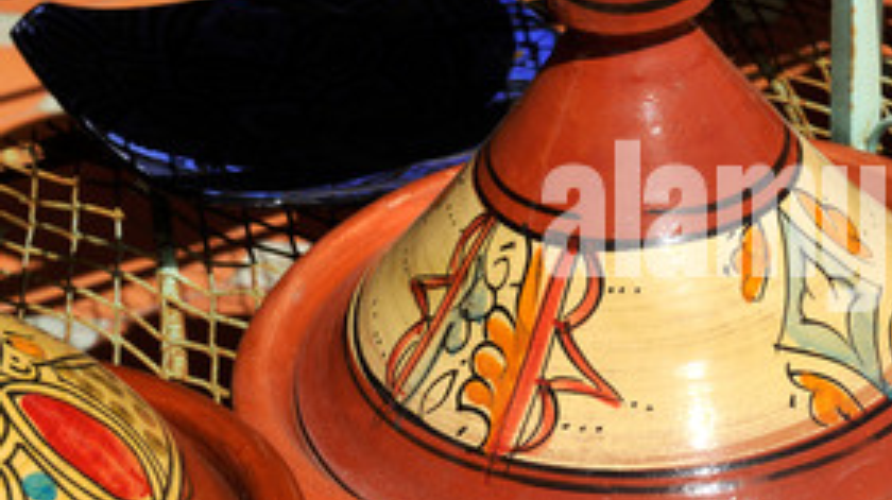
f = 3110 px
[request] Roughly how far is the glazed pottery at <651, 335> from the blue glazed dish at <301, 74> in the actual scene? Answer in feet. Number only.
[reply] 1.3
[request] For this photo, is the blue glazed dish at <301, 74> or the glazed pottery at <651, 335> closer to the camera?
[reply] glazed pottery
